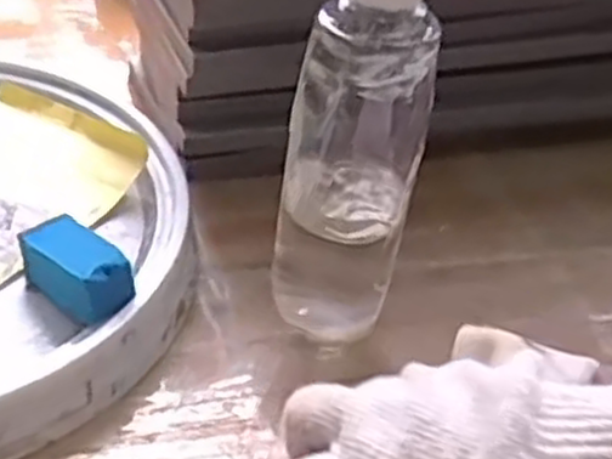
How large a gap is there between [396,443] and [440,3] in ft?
1.03

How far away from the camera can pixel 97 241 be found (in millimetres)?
409

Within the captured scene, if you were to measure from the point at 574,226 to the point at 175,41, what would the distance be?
0.25 m

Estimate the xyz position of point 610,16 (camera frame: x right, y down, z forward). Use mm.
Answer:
(177, -125, 580)

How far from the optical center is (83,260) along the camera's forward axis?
0.40 meters

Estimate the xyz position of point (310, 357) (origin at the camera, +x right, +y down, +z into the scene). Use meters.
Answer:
(0.002, 0.061, 0.446)

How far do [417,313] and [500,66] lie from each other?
179 mm

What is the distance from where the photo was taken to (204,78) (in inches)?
19.82

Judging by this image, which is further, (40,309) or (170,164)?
(170,164)

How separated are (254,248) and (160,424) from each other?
0.414ft

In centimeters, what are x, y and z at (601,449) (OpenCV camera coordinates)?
(8.6, 6.5, 28.4)

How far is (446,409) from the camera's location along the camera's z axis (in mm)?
302

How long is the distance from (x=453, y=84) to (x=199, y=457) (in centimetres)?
29.2

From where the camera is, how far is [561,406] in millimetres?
300

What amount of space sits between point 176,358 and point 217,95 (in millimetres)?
158

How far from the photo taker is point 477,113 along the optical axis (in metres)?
0.59

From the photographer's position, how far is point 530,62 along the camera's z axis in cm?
58.2

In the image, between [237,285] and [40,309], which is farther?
[237,285]

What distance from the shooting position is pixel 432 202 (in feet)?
1.81

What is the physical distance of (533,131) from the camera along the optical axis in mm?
606

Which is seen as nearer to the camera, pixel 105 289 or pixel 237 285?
pixel 105 289
